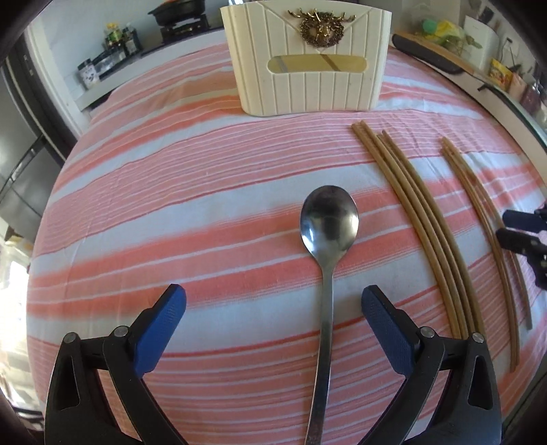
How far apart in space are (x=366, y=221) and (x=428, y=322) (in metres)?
0.079

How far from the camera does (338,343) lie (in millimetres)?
97

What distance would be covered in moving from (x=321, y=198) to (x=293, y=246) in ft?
0.110

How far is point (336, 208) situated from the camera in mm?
118

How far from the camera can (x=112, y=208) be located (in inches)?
6.25

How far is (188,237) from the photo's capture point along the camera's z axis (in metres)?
0.136

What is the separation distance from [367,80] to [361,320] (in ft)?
0.703

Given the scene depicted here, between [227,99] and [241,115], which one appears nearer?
[241,115]

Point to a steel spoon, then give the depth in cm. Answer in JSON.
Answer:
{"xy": [329, 225], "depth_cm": 11.8}

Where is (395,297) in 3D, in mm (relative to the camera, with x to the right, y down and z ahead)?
(73, 42, 104)

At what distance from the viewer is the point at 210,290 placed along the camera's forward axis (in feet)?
0.386

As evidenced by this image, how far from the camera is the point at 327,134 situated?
0.174 metres

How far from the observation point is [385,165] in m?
0.150

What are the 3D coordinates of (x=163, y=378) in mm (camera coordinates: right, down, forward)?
(-65, 91, 90)

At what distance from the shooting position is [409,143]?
0.167 meters

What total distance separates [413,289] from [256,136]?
175mm

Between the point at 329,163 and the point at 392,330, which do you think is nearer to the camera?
the point at 392,330

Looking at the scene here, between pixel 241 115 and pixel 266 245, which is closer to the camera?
pixel 266 245

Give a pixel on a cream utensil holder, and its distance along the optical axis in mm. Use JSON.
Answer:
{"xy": [307, 58], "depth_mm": 143}
